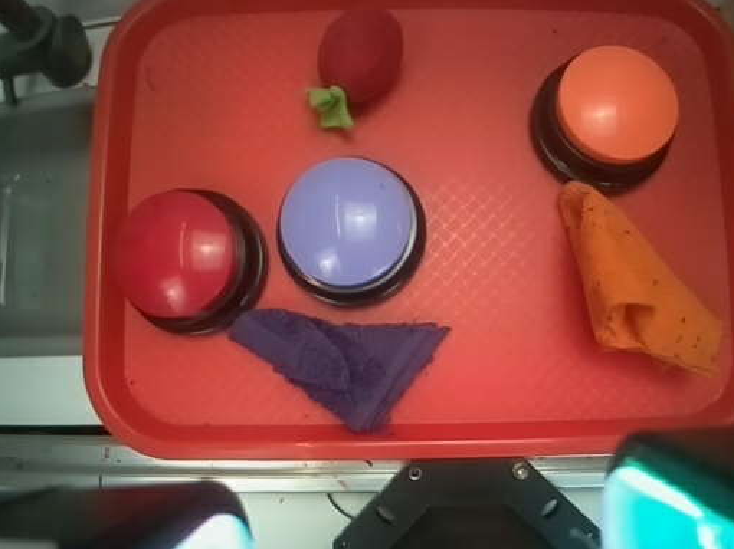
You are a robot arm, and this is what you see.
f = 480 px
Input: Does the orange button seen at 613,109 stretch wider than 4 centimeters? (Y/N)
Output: Y.
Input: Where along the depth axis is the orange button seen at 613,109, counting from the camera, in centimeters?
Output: 26.3 centimeters.
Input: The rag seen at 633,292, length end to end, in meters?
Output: 0.112 meters.
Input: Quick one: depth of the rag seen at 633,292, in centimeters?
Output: 22.7 centimeters.
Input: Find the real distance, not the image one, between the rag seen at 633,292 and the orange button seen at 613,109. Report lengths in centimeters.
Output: 11.4 centimeters.
